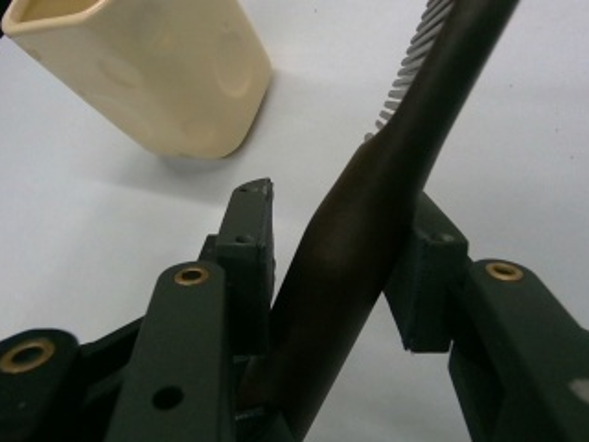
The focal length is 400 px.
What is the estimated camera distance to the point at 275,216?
0.216m

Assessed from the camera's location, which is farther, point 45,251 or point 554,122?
point 45,251

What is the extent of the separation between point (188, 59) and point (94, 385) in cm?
16.2

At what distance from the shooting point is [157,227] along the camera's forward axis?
0.246 metres

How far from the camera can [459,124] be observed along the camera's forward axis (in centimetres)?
19.8

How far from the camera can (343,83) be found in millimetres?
240

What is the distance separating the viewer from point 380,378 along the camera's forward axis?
6.33 inches

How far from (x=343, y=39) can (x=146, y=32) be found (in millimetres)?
133

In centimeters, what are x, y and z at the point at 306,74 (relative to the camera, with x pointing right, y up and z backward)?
(0.8, 9.3, -25.5)

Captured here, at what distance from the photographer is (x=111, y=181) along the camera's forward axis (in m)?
0.283

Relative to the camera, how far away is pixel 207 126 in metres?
0.217

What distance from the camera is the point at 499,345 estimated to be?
0.201ft

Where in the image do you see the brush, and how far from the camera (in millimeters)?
(367, 242), 83 millimeters

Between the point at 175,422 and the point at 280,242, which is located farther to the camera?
the point at 280,242

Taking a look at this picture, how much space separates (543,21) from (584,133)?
0.073 m

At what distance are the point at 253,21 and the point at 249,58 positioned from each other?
9.4 centimetres

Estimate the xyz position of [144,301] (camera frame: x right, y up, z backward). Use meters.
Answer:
(-0.084, -0.045, -0.225)

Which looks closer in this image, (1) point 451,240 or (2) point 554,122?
(1) point 451,240

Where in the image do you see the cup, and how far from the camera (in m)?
(155, 76), 0.183 m
